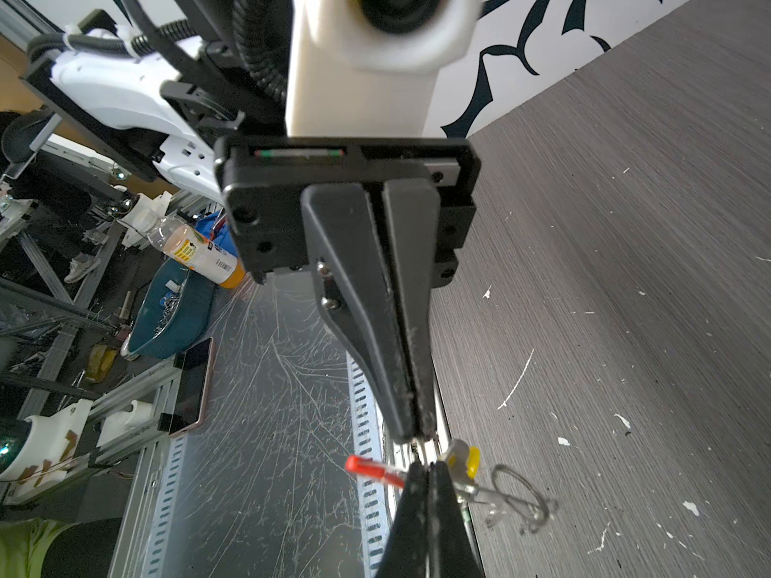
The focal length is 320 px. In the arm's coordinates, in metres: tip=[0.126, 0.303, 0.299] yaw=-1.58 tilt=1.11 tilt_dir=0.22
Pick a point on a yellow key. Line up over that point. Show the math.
Yellow key: pixel (464, 460)
Spot straight below the gripper: (550, 509)
Error right in the picture ≈ 0.009 m (measured in the arm's xy plane; from this camera angle, the point appears left of the landing spot)
Error up in the picture ≈ 0.006 m
Picture right, in the arm's axes = (cos(yaw), sin(yaw)) = (cos(-1.58), sin(-1.58)) = (-0.009, -1.000)
Picture up, in the arm's axes = (-sin(yaw), cos(yaw)) = (1.000, -0.009)
Move = error right × picture right + error up × picture up = 0.009 × (-0.009, -1.000) + 0.006 × (1.000, -0.009) = (0.006, -0.009) m
New position = tip + move = (0.126, 0.303) + (0.006, -0.009) = (0.132, 0.294) m
Distance to move = √(0.006² + (-0.009)²) = 0.011 m
Lined up before moving (within 0.02 m)? 0.011 < 0.02, so yes
